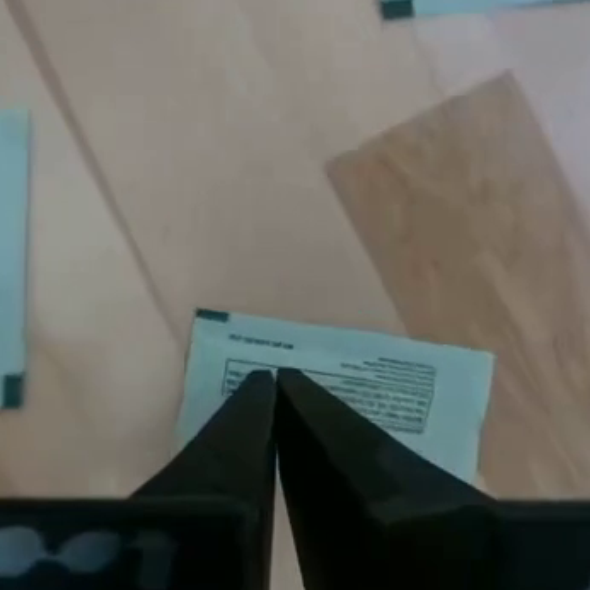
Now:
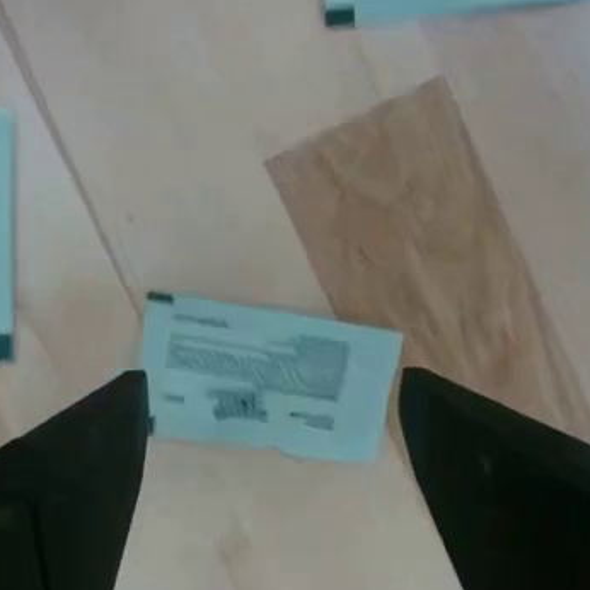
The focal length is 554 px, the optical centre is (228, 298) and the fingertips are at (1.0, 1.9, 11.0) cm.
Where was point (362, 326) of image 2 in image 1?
[447, 346]
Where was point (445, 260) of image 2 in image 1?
[530, 274]
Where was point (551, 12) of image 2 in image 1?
out of view
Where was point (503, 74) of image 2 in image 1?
[574, 69]
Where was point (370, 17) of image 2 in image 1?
[429, 11]
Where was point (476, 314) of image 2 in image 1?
[569, 333]
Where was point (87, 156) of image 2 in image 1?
[116, 161]
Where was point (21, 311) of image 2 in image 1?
[35, 345]
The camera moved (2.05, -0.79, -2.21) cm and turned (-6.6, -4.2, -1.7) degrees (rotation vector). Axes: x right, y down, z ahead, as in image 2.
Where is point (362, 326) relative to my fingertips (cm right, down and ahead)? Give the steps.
Match in image 1: (447, 346)
Lens distortion: small
Corrected for the turn = (447, 346) rotated by (6.6, 4.2, 1.7) degrees = (494, 290)
Parallax in x = 494 - 362 = 132 px
Pixels from centre = 494 - 228 = 266 px
Depth = (focal length × move right - pixels from centre × move ahead) / parallax = (554 × 2.05 - 266 × (-2.21)) / 132 = (1135.7 - (-587.86)) / 132 = 1723.56 / 132 = 13.1 cm
Right of the camera = (x - centre x) × depth / focal length = (362 - 228) × 13.1 / 554 = 3.2 cm
Down from the camera = (y - centre y) × depth / focal length = (326 - 298) × 13.1 / 554 = 0.7 cm
From the fingertips = (right, down, depth) - fingertips = (3.2, 0.7, 13.1) - (1.0, 1.9, 11.0) = (2.2, -1.2, 2.1) cm
If I closed now, would that point be between the fingertips? no
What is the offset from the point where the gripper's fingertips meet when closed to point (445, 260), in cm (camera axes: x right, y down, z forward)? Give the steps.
Match in image 1: (530, 274)
Lens distortion: small
Corrected for the turn = (530, 274) rotated by (6.6, 4.2, 1.7) degrees = (590, 217)
Parallax in x = 590 - 445 = 145 px
Pixels from centre = 590 - 228 = 362 px
Depth = (focal length × move right - pixels from centre × move ahead) / parallax = (554 × 2.05 - 362 × (-2.21)) / 145 = (1135.7 - (-800.02)) / 145 = 1935.72 / 145 = 13.3 cm
Right of the camera = (x - centre x) × depth / focal length = (445 - 228) × 13.3 / 554 = 5.2 cm
Down from the camera = (y - centre y) × depth / focal length = (260 - 298) × 13.3 / 554 = -0.9 cm
From the fingertips = (right, down, depth) - fingertips = (5.2, -0.9, 13.3) - (1.0, 1.9, 11.0) = (4.2, -2.8, 2.3) cm
If I closed now, would that point be between the fingertips? no
